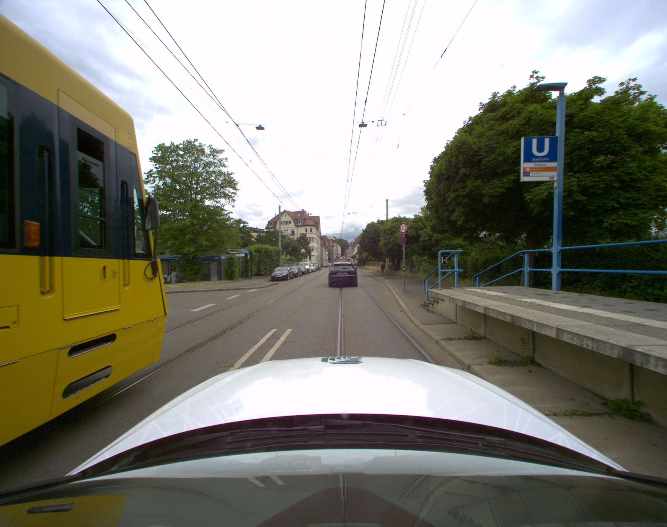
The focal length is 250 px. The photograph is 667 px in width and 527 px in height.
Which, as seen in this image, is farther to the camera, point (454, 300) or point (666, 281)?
point (666, 281)

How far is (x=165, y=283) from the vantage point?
3.27 meters

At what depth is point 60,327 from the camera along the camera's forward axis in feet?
6.48

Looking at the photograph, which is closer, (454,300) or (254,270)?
(454,300)

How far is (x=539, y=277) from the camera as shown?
31.1ft

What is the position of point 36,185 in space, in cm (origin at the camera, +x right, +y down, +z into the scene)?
(-226, -57, 187)

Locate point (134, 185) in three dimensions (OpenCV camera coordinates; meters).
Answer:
(-2.32, -0.87, 2.85)

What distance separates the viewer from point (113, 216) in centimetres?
256

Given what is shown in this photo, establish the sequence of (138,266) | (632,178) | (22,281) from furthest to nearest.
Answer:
(632,178)
(138,266)
(22,281)

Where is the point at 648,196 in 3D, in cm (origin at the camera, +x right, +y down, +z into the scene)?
(755, -156, 606)

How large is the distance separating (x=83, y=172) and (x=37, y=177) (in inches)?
14.6

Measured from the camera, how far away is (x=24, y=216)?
1847 millimetres

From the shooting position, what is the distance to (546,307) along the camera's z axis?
10.9 feet

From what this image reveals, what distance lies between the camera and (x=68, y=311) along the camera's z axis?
2.05 metres

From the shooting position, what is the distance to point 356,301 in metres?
10.3

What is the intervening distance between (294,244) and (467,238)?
162 ft

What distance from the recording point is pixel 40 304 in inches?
73.0

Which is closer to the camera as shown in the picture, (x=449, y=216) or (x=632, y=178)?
(x=632, y=178)

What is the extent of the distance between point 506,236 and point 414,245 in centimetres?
697

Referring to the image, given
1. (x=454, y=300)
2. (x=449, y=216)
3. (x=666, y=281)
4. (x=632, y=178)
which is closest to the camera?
(x=454, y=300)

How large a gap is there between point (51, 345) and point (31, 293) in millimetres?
417

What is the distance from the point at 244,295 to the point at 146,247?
10444 mm

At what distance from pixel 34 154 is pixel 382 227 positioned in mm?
29131
